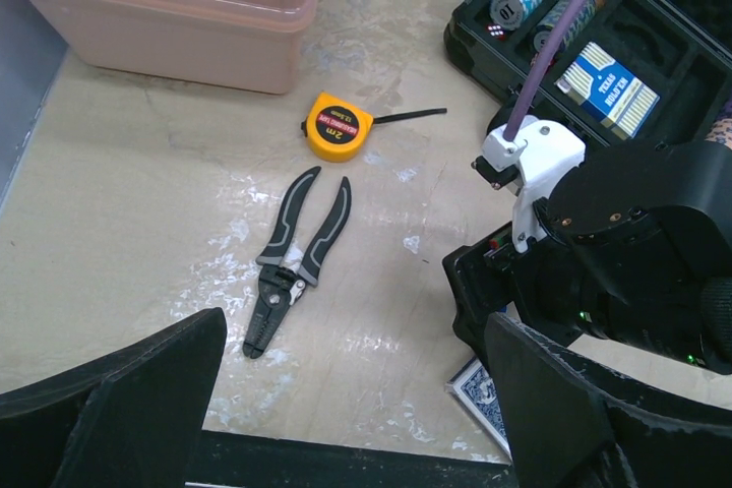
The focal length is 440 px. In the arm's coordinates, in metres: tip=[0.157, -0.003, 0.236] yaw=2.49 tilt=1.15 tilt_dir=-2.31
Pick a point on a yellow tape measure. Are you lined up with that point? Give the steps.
Yellow tape measure: at (337, 126)
Spot straight below the gripper: (312, 356)
Offset right in the picture ≈ 0.011 m
Offset up in the picture ≈ 0.205 m
Picture right, in the arm's axes = (cos(yaw), sin(yaw)) = (cos(2.49), sin(2.49)) = (-0.795, 0.606)
Picture up, in the arm's axes = (-sin(yaw), cos(yaw)) = (-0.606, -0.795)
Move = offset right * picture right + offset up * picture up = 0.011 * (-0.795, 0.606) + 0.205 * (-0.606, -0.795) = (-0.133, -0.156) m
Goal = tip + move = (0.157, -0.003) + (-0.133, -0.156) = (0.024, -0.159) m
Distance to move = sqrt((-0.133)^2 + (-0.156)^2) = 0.205 m
Lined up (within 0.02 m)? 0.205 >= 0.02, so no
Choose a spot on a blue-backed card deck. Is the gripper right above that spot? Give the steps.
Blue-backed card deck: at (471, 388)
Spot straight below the gripper: (312, 356)
Offset right in the picture ≈ 0.132 m
Offset up in the picture ≈ -0.026 m
Picture right, in the arm's axes = (cos(yaw), sin(yaw)) = (cos(2.49), sin(2.49)) = (-0.795, 0.606)
Picture up, in the arm's axes = (-sin(yaw), cos(yaw)) = (-0.606, -0.795)
Move = offset right * picture right + offset up * picture up = 0.132 * (-0.795, 0.606) + (-0.026) * (-0.606, -0.795) = (-0.089, 0.101) m
Goal = tip + move = (0.157, -0.003) + (-0.089, 0.101) = (0.068, 0.098) m
Distance to move = sqrt((-0.089)^2 + 0.101^2) = 0.135 m
Lined up (within 0.02 m)? 0.135 >= 0.02, so no
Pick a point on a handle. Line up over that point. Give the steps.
Handle: at (337, 219)
Spot straight below the gripper: (312, 356)
Offset right in the picture ≈ 0.016 m
Offset up in the picture ≈ 0.118 m
Picture right, in the arm's axes = (cos(yaw), sin(yaw)) = (cos(2.49), sin(2.49)) = (-0.795, 0.606)
Picture up, in the arm's axes = (-sin(yaw), cos(yaw)) = (-0.606, -0.795)
Move = offset right * picture right + offset up * picture up = 0.016 * (-0.795, 0.606) + 0.118 * (-0.606, -0.795) = (-0.084, -0.084) m
Goal = tip + move = (0.157, -0.003) + (-0.084, -0.084) = (0.073, -0.087) m
Distance to move = sqrt((-0.084)^2 + (-0.084)^2) = 0.119 m
Lined up before the move (within 0.02 m)? 0.119 >= 0.02, so no
